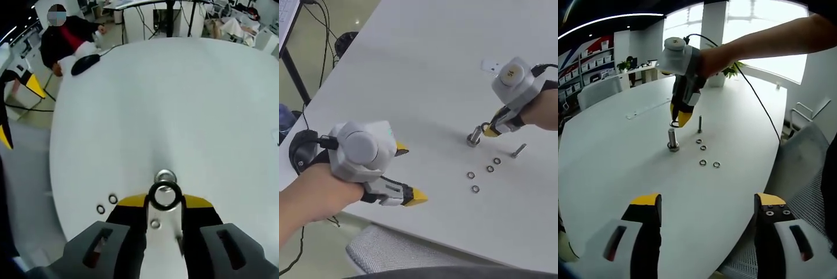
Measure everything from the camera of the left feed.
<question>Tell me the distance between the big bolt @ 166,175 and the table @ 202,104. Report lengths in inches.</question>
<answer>Roughly 6.4in.</answer>
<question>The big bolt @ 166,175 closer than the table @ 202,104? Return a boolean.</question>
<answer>True</answer>
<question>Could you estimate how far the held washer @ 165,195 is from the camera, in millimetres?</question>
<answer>Roughly 185mm.</answer>
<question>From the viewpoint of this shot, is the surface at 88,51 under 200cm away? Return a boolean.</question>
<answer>True</answer>
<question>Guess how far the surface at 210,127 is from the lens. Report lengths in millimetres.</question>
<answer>Roughly 208mm.</answer>
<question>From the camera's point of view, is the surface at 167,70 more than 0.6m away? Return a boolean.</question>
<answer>False</answer>
